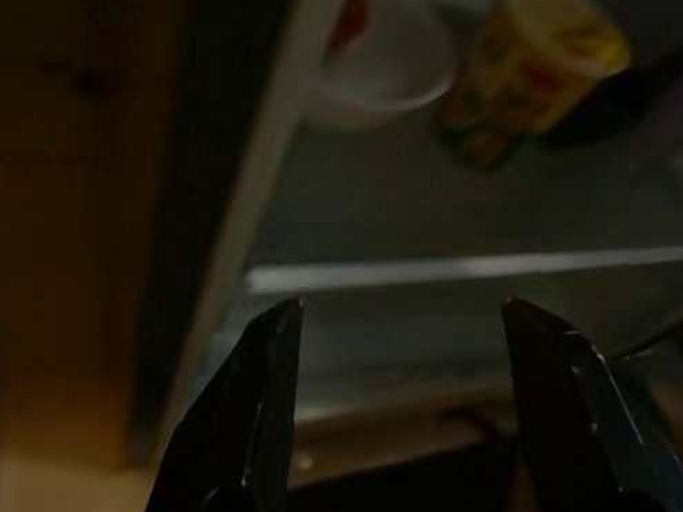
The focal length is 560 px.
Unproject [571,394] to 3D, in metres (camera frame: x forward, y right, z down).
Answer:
(0.075, 0.032, 0.019)

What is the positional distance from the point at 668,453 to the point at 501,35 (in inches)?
11.67

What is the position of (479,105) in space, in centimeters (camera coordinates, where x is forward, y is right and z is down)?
(34.7, 8.6, -9.4)

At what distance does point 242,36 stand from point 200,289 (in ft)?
0.39

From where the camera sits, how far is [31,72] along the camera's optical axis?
851mm

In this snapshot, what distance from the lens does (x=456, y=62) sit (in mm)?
360

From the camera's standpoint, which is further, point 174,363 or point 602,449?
point 174,363

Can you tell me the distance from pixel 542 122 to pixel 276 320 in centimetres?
29.6

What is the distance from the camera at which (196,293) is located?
23.8 cm

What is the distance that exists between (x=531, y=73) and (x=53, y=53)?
2.521 feet

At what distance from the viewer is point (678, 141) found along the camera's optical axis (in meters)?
0.52

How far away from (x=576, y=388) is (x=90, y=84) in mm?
924

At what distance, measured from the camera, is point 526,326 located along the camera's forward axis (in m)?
0.10

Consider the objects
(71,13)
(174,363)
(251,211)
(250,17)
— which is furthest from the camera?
(71,13)

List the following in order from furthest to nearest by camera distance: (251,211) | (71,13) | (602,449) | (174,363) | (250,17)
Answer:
(71,13)
(174,363)
(251,211)
(250,17)
(602,449)

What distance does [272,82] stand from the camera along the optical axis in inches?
6.08

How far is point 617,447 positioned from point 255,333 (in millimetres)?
56

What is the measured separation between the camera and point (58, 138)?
0.82 meters

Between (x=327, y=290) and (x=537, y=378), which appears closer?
(x=537, y=378)

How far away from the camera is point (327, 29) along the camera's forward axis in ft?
0.48

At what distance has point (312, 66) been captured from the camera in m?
0.15

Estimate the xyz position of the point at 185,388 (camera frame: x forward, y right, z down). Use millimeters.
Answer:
(329, -90, 77)

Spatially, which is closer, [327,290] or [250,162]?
[250,162]
